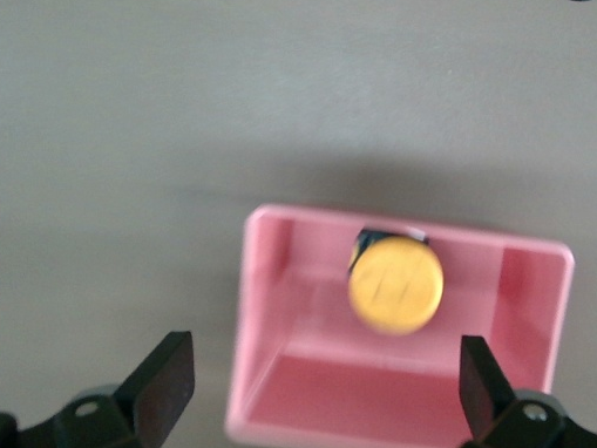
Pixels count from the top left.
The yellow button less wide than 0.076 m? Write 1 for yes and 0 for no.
1
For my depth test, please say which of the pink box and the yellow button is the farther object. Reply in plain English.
The pink box, by depth.
